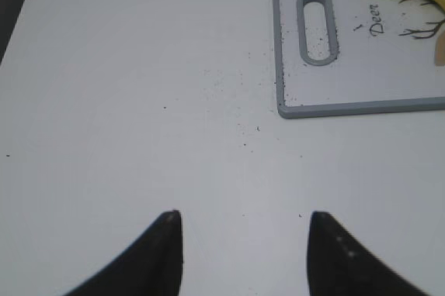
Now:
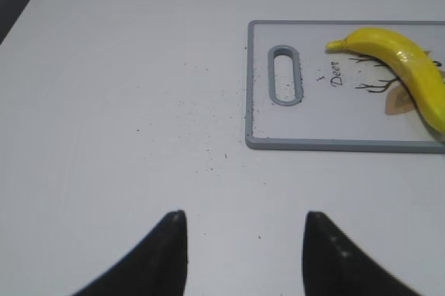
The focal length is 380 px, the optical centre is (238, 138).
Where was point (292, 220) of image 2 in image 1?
[333, 196]
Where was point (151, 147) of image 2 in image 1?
[180, 125]
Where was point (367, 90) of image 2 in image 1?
[413, 36]
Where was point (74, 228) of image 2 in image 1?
[114, 217]
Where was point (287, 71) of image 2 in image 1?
[319, 22]
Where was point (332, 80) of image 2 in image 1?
[372, 29]
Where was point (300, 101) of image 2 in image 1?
[335, 59]
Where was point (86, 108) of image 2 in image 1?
[110, 87]
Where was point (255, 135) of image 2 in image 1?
[287, 103]
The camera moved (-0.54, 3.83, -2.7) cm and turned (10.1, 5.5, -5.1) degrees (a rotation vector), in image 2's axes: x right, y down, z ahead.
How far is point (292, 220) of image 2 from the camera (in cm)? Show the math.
Match in image 1: (333, 196)
Lens distortion: small
Without the rotation = (333, 196) rotated by (-10.1, -5.5, 5.1) degrees = (290, 272)
Disparity in y = 272 - 220 = 52 px
Pixels from centre = 272 - 138 = 134 px
Depth = (focal length × move down - pixels from centre × move ahead) / disparity = (380 × 3.83 - 134 × (-2.7)) / 52 = (1455.4 - (-361.8)) / 52 = 1817.2 / 52 = 34.9 cm
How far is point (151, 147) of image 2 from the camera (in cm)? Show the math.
Match in image 1: (180, 125)
Lens distortion: small
Without the rotation = (180, 125) rotated by (-10.1, -5.5, 5.1) degrees = (140, 186)
Disparity in y = 186 - 147 = 39 px
Pixels from centre = 186 - 138 = 48 px
Depth = (focal length × move down - pixels from centre × move ahead) / disparity = (380 × 3.83 - 48 × (-2.7)) / 39 = (1455.4 - (-129.6)) / 39 = 1585 / 39 = 40.6 cm
